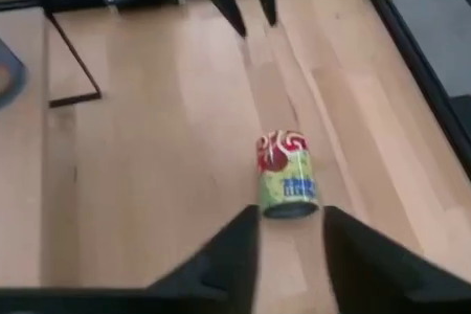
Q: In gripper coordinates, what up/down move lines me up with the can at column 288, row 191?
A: Move the gripper 0.090m down.
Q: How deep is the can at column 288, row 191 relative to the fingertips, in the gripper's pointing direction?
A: The can at column 288, row 191: 0.222m.
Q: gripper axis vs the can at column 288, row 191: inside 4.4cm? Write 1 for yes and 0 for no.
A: 0
